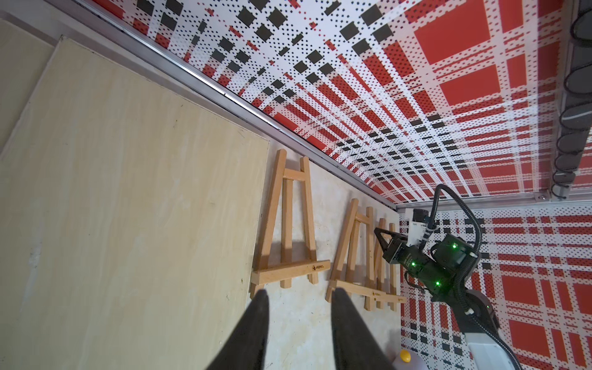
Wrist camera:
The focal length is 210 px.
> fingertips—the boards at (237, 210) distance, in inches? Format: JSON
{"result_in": 11.9}
